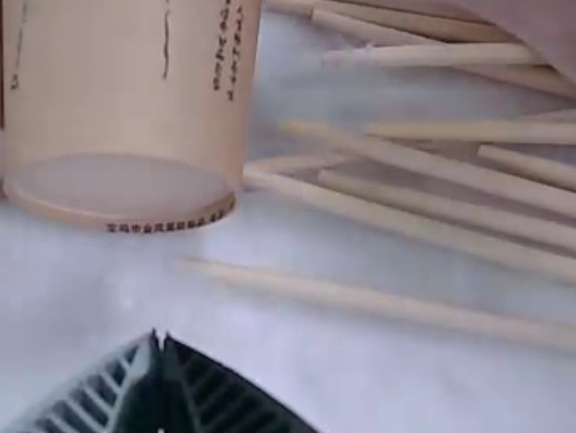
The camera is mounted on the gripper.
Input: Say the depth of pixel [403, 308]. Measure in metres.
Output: I'd estimate 0.179 metres.
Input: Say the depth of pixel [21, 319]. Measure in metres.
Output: Maybe 0.188 metres.
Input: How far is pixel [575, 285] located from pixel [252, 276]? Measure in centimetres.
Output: About 7.6 centimetres, straight-line.
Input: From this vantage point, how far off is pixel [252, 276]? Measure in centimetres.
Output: Around 18.6 centimetres.
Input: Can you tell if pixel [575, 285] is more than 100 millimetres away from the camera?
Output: Yes
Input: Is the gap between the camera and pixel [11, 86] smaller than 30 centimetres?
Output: Yes
